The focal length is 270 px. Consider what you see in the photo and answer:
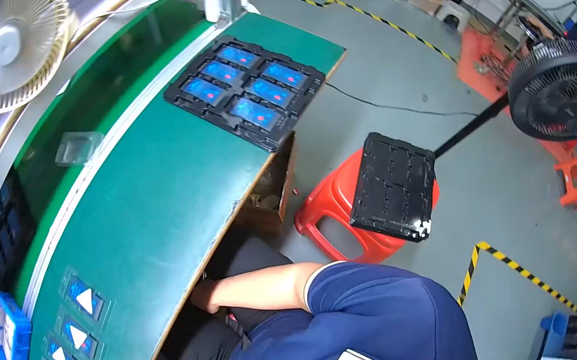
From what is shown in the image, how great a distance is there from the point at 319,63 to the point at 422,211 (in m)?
0.469

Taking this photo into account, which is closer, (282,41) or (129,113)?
(129,113)

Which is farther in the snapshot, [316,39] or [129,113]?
[316,39]

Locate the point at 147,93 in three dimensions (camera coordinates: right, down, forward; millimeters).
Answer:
(-302, -188, 498)

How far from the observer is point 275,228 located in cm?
104.3

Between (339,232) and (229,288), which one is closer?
(229,288)

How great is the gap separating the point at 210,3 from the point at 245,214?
0.712m

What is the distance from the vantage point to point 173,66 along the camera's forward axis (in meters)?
0.524

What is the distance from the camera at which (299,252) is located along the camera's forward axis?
110.0 centimetres

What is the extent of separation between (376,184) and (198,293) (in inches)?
20.57

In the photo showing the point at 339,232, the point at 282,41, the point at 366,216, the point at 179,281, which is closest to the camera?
the point at 179,281

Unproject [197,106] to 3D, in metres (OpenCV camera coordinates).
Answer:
(-0.177, -0.142, 0.488)

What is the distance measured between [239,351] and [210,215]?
0.804 feet

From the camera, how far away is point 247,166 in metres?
0.461

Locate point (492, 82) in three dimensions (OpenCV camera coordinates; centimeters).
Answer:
(164.5, -85.4, 164.4)

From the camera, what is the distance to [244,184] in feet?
1.481

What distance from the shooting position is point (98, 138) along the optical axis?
0.463m

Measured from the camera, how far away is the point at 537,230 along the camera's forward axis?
1.200 metres

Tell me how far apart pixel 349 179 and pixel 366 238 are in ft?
0.602

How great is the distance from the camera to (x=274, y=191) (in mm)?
999

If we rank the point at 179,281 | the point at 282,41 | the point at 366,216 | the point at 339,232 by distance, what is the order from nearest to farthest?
the point at 179,281, the point at 282,41, the point at 366,216, the point at 339,232

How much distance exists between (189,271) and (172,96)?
0.336m

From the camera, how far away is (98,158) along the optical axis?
0.458 m
